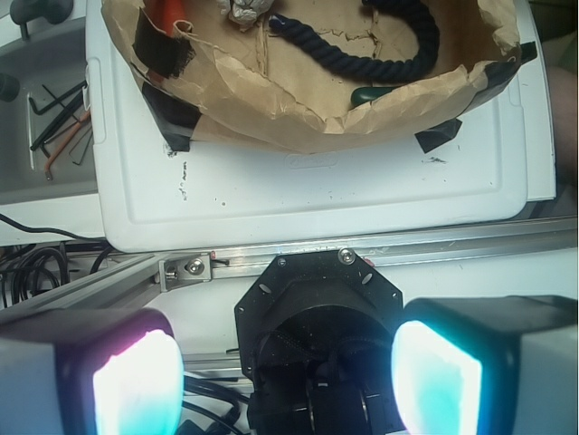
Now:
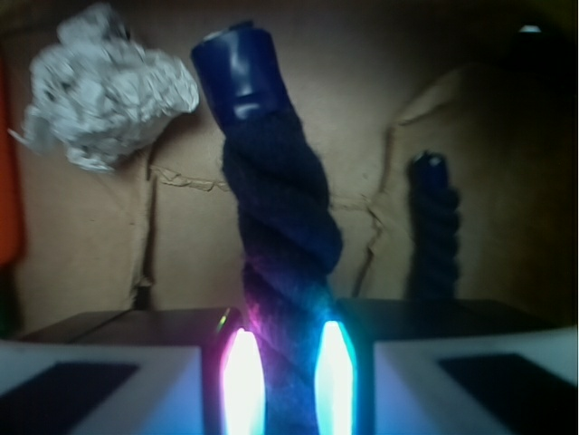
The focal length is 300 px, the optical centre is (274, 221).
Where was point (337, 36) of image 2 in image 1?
out of view
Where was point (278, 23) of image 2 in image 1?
out of view
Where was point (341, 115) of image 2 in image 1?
[358, 15]
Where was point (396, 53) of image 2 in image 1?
out of view
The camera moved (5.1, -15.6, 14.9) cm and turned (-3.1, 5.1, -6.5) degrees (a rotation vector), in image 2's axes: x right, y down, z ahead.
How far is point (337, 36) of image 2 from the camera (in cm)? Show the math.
Match in image 1: out of view, so can't triangulate
Depth ≈ 10.7 cm
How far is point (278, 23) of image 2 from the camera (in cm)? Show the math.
Match in image 1: out of view, so can't triangulate
Depth ≈ 10.6 cm
